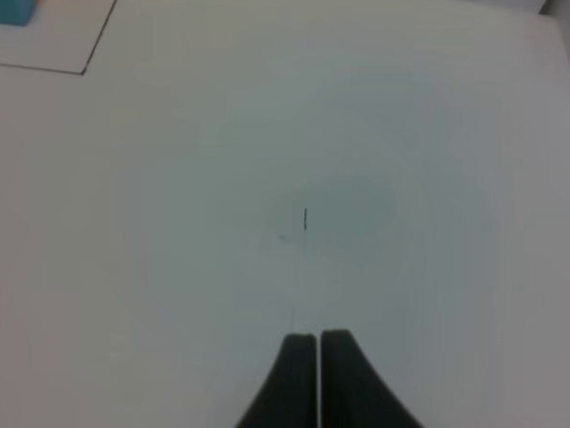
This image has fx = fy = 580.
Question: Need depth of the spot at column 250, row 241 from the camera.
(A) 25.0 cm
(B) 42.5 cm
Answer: B

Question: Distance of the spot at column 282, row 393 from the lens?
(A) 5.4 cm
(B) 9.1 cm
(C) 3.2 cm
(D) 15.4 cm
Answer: B

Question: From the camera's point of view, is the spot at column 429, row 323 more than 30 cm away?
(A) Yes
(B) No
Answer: A

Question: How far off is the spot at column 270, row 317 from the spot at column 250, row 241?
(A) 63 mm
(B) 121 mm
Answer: A

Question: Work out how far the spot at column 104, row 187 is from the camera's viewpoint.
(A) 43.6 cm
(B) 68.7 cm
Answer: A

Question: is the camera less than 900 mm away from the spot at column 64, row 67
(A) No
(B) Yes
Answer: B

